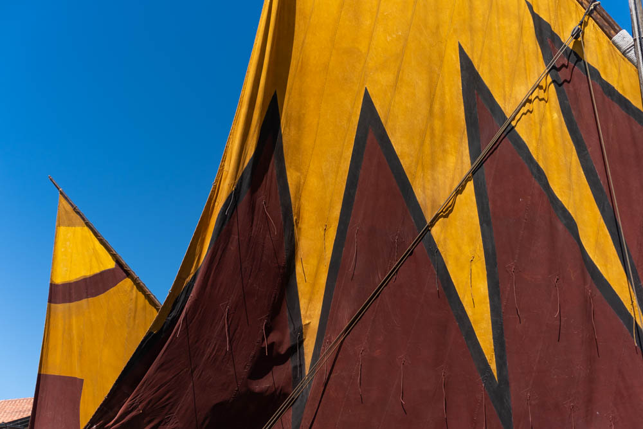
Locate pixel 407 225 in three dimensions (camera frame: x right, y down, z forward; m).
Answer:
(0.94, 0.12, 6.13)

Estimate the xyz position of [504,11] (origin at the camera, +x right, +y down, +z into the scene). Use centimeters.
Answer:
(231, -257, 711)

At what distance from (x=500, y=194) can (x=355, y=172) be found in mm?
1739

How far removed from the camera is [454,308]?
6.04 metres

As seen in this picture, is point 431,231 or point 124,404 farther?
point 431,231

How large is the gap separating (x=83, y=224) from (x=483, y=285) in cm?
716

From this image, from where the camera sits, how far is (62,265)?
10016 mm

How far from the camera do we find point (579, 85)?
278 inches

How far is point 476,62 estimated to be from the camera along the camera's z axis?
22.3 feet

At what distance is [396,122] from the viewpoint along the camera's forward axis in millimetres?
6371

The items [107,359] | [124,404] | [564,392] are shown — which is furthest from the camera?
[107,359]

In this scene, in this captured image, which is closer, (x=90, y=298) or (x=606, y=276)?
(x=606, y=276)

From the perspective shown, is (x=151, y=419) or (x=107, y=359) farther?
(x=107, y=359)

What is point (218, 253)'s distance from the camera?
5.38 meters

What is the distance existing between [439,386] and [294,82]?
3.54 metres

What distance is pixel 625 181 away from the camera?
6820 millimetres

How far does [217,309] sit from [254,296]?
391 mm

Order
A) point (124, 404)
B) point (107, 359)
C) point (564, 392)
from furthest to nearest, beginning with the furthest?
point (107, 359) → point (564, 392) → point (124, 404)

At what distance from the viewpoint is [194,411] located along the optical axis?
513 cm

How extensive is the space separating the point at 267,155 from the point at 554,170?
3.45 metres

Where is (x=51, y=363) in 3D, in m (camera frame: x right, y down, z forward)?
(-4.60, 2.53, 9.57)

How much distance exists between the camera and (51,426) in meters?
9.44

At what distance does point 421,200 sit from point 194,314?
273 cm
